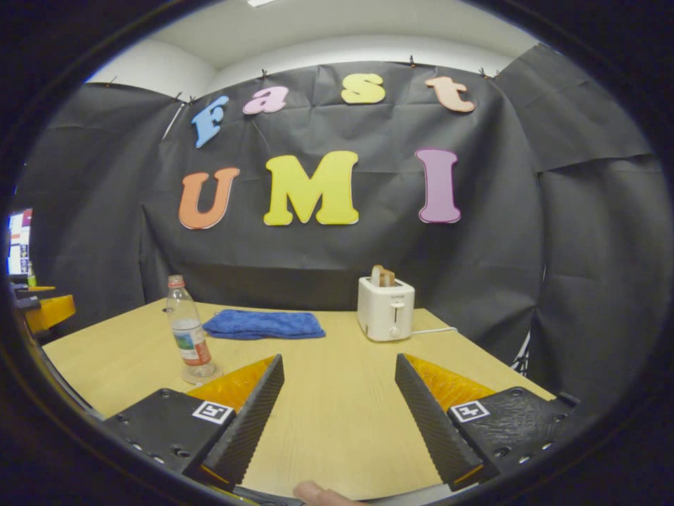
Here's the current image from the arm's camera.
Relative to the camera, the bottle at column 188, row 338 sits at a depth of 11.7 inches.
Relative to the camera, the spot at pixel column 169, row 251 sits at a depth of 33.0 inches.
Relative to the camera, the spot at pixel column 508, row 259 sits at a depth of 25.2 inches.
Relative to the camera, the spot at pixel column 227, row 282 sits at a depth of 32.3 inches.
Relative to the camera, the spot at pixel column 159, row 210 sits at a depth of 33.0 inches.
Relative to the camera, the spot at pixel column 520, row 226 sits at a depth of 24.2 inches.
